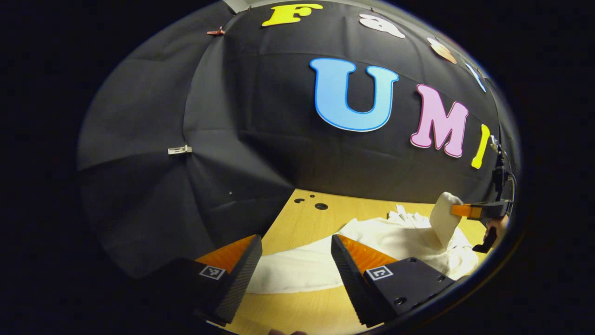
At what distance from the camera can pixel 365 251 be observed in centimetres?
9.8

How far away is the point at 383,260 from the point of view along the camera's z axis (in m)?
0.079

